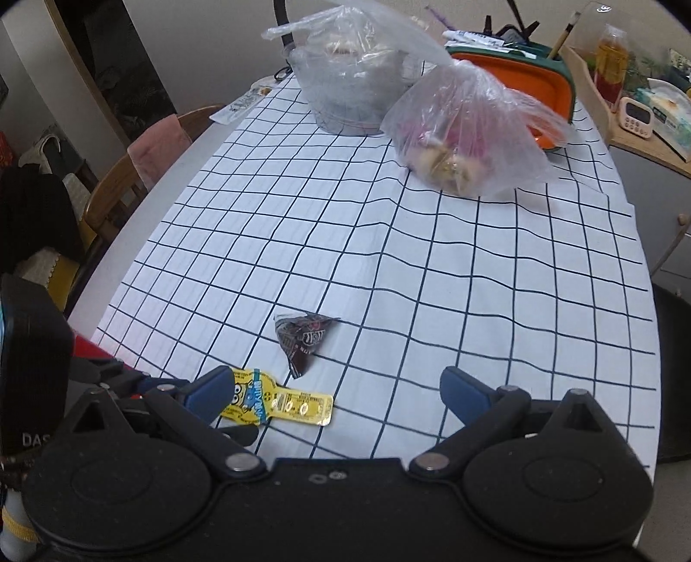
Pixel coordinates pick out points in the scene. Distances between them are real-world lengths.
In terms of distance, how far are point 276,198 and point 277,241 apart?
0.08 m

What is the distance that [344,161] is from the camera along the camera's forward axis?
42.6 cm

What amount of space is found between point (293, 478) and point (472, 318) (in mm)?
255

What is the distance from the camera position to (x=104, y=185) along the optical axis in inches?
22.68

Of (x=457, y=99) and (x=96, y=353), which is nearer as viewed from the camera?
(x=96, y=353)

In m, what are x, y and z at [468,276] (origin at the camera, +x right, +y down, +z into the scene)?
(0.125, -0.018, 0.297)

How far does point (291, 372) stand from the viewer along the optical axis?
0.922 ft

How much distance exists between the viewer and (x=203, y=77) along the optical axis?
0.81 meters

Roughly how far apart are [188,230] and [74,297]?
167.0 centimetres

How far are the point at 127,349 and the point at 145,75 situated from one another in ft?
11.50

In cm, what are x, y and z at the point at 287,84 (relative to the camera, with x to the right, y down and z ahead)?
(-11.3, -45.3, 58.1)

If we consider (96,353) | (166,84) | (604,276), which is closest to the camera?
(96,353)

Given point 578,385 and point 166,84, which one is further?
point 166,84

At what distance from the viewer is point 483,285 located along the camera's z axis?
28.7 cm

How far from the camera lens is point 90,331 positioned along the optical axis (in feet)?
1.19

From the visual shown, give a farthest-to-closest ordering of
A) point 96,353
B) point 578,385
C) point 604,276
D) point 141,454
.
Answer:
point 604,276
point 96,353
point 578,385
point 141,454

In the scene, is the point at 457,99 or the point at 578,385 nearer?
the point at 578,385

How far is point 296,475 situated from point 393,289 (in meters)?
0.26

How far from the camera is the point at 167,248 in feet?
1.34

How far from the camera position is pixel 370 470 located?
5.5cm

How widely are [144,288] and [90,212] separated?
1.315 ft

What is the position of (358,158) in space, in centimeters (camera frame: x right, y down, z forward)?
(2.6, -19.0, 42.2)

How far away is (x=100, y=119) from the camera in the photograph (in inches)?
53.98
